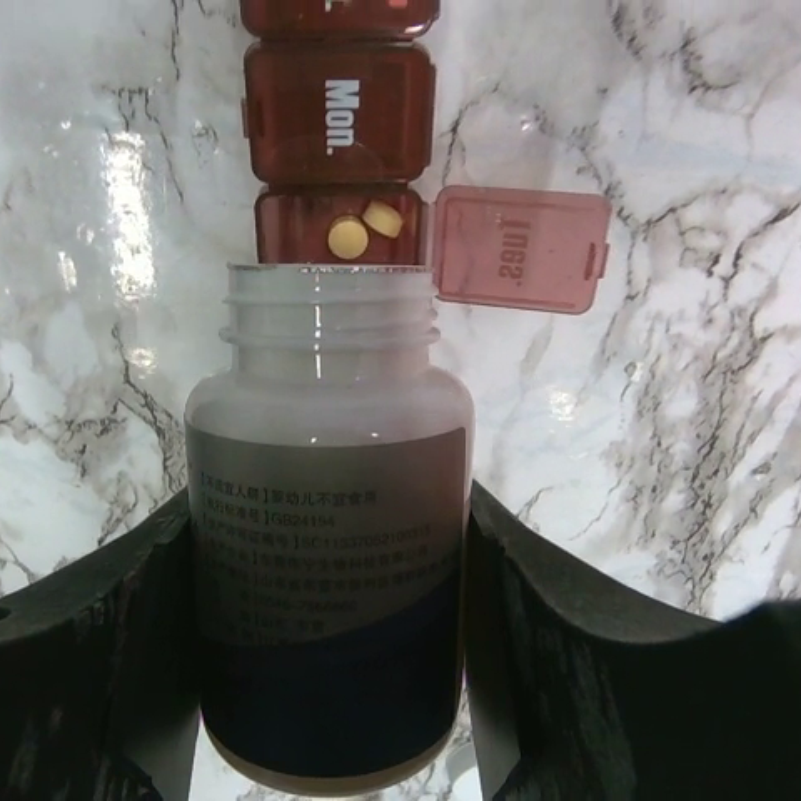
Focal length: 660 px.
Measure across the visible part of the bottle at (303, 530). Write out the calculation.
True span ≈ 4.5 cm
Edges: (196, 530), (463, 530)
Apparent span = 463 − 196 = 267 px
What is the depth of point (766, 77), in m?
0.161
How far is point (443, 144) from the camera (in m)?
0.164
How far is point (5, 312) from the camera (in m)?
0.178
